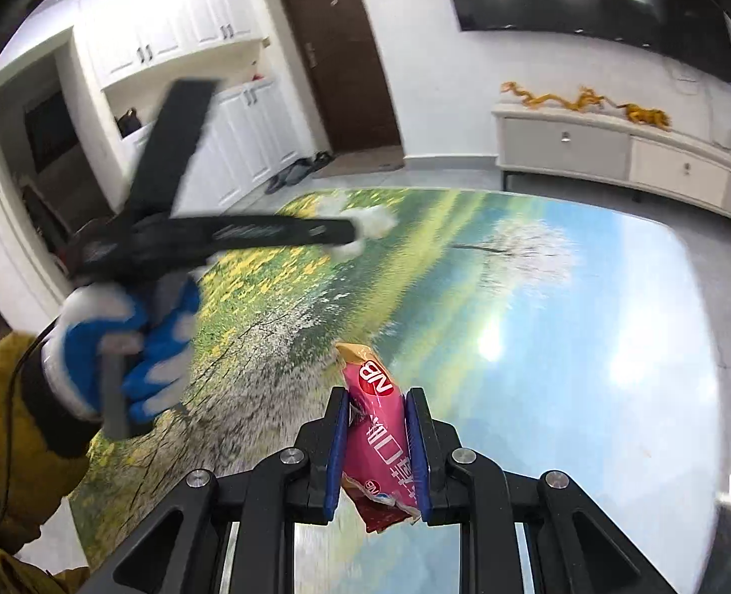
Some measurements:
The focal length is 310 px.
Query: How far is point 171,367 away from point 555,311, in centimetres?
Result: about 25.3 cm
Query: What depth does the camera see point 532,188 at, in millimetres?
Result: about 1286 mm
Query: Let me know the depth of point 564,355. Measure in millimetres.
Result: about 169 mm
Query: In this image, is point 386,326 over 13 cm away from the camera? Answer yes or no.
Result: yes
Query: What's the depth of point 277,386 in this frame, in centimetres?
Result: about 21.9 cm
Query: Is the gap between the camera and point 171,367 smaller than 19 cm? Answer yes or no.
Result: yes
